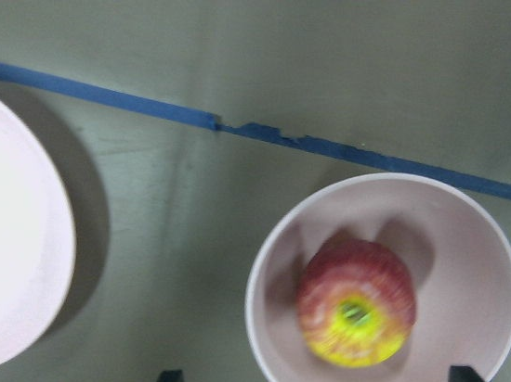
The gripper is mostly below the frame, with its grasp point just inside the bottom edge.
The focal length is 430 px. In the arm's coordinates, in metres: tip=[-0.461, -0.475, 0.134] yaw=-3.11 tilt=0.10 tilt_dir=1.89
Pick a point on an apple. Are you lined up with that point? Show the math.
Apple: at (356, 296)
Going straight down, the gripper lands at: (295, 284)
Error right in the image ~ 0.034 m
Error up in the image ~ 0.000 m
Image right, in the arm's axes = (cos(yaw), sin(yaw)) = (cos(-3.11), sin(-3.11)) = (-1.000, -0.032)
Image up, in the arm's axes = (-sin(yaw), cos(yaw)) = (0.032, -1.000)
Move = error right * image right + error up * image up = 0.034 * (-1.000, -0.032) + 0.000 * (0.032, -1.000) = (-0.034, -0.001) m
Target = tip + move = (-0.461, -0.475) + (-0.034, -0.001) = (-0.495, -0.476) m
Length of the move = sqrt((-0.034)**2 + (-0.001)**2) = 0.034 m
Lined up (within 0.02 m)? 0.034 >= 0.02, so no
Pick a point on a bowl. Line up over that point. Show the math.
Bowl: at (455, 250)
Going straight down, the gripper lands at: (295, 284)
Error right in the image ~ 0.102 m
Error up in the image ~ 0.017 m
Image right, in the arm's axes = (cos(yaw), sin(yaw)) = (cos(-3.11), sin(-3.11)) = (-1.000, -0.032)
Image up, in the arm's axes = (-sin(yaw), cos(yaw)) = (0.032, -1.000)
Move = error right * image right + error up * image up = 0.102 * (-1.000, -0.032) + 0.017 * (0.032, -1.000) = (-0.101, -0.020) m
Target = tip + move = (-0.461, -0.475) + (-0.101, -0.020) = (-0.562, -0.495) m
Length of the move = sqrt((-0.101)**2 + (-0.020)**2) = 0.103 m
Already lined up (within 0.02 m)? 0.103 >= 0.02, so no
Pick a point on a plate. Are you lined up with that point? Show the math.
Plate: at (28, 243)
Going straight down, the gripper lands at: (295, 284)
Error right in the image ~ -0.173 m
Error up in the image ~ 0.022 m
Image right, in the arm's axes = (cos(yaw), sin(yaw)) = (cos(-3.11), sin(-3.11)) = (-1.000, -0.032)
Image up, in the arm's axes = (-sin(yaw), cos(yaw)) = (0.032, -1.000)
Move = error right * image right + error up * image up = -0.173 * (-1.000, -0.032) + 0.022 * (0.032, -1.000) = (0.174, -0.016) m
Target = tip + move = (-0.461, -0.475) + (0.174, -0.016) = (-0.287, -0.491) m
Length of the move = sqrt(0.174**2 + (-0.016)**2) = 0.175 m
Lined up (within 0.02 m)? 0.175 >= 0.02, so no
